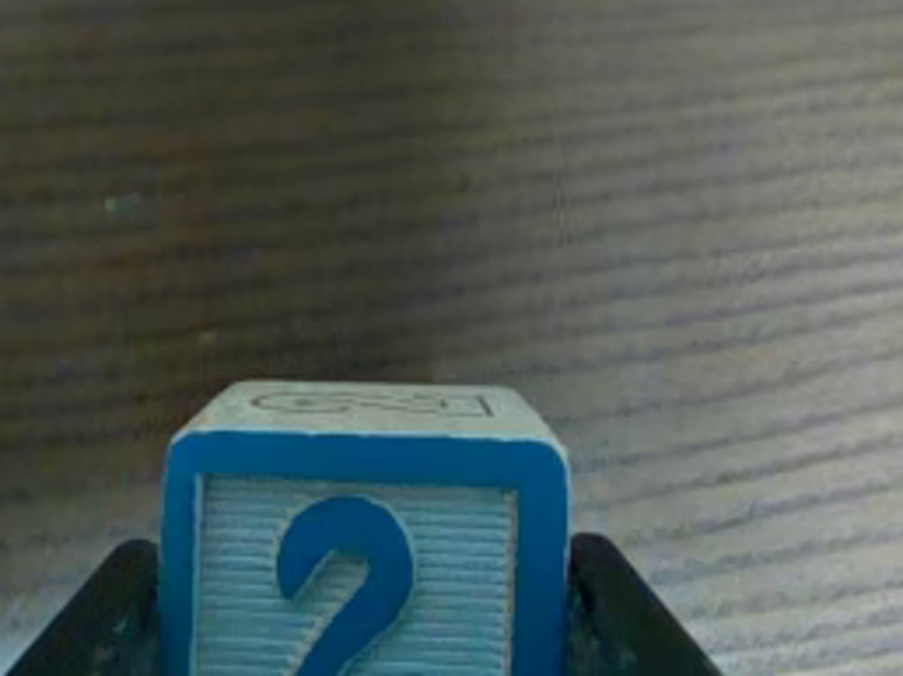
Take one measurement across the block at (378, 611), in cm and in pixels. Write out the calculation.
Real span ≈ 2.9 cm
Edge pixels: (161, 607), (560, 615)
Apparent span = √((560 - 161)² + (615 - 607)²) = 399 px
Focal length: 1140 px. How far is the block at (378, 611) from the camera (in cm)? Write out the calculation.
Depth = focal length × real span / apparent span = 1140 × 2.9 / 399 = 8.3 cm
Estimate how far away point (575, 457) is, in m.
0.132
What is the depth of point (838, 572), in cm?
13.7
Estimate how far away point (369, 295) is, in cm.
12.9
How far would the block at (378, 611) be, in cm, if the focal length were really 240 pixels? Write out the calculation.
Depth = focal length × real span / apparent span = 240 × 2.9 / 399 = 1.7 cm
